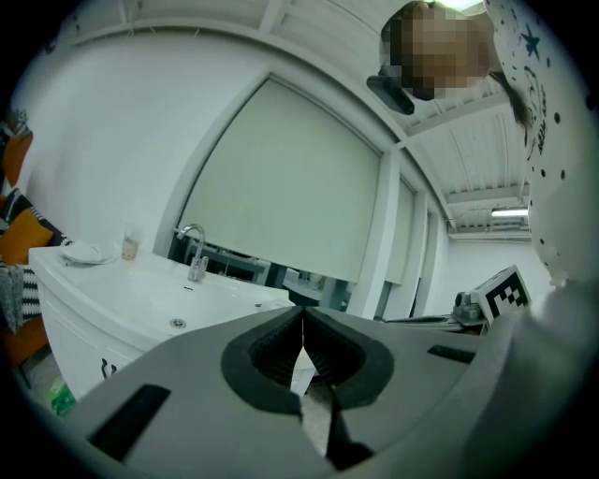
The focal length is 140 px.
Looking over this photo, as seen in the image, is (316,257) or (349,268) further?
(349,268)

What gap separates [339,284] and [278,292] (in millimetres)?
1031

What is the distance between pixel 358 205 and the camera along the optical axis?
4.297ft

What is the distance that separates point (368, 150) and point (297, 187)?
1117 millimetres

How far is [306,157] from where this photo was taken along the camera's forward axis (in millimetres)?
1059

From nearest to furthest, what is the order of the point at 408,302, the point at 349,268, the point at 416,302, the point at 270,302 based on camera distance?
the point at 270,302 < the point at 349,268 < the point at 408,302 < the point at 416,302

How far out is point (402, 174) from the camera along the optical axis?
1.702m

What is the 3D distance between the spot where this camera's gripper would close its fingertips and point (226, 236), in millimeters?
861

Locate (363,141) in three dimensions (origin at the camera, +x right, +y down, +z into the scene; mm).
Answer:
(748, -1121, 1379)

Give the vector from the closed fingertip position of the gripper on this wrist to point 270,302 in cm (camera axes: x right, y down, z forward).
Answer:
(-12.2, 20.8, 41.9)

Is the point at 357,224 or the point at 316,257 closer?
the point at 316,257

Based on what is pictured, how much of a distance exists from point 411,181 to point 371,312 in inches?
78.18

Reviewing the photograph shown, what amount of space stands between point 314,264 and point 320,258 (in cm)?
6.6

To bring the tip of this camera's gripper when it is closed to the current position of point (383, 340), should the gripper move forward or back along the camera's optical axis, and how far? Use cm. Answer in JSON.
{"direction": "back", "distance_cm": 6.0}

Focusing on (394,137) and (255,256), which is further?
(394,137)

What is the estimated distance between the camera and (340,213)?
1205mm

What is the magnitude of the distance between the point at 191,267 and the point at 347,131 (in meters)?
1.790

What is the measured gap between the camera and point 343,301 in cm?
165.6

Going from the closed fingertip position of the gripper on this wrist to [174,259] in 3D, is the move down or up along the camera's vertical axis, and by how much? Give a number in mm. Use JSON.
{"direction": "down", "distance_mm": 98}

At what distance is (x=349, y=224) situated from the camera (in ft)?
4.122

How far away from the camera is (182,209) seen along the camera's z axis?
71.3 cm

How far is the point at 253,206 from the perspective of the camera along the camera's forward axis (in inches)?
35.33

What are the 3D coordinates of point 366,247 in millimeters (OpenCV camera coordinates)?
(685, 102, 1364)

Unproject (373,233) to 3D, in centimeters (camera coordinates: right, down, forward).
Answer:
(76.2, -4.3, 134.9)

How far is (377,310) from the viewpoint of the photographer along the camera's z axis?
1788 millimetres

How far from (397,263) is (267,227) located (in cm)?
173.8

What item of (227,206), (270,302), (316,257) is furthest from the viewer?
(316,257)
